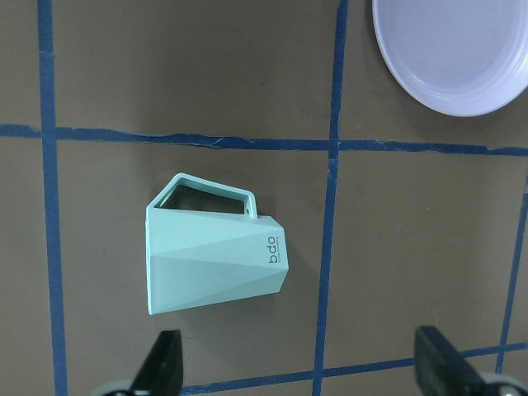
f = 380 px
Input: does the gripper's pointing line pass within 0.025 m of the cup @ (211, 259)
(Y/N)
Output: N
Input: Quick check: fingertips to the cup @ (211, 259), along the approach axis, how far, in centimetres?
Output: 11.6
